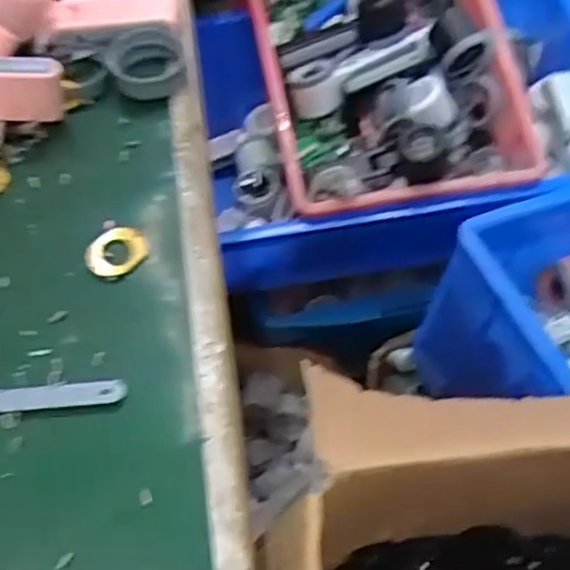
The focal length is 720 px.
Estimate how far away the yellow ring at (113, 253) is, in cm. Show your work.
Endpoints: (85, 253), (148, 253)
Real size ≈ 4.2 cm
Size in the image = 148 − 85 = 63 px
Distance from the camera = focal length × real size ÷ size in the image = 720 × 4.2 ÷ 63 = 48.0 cm
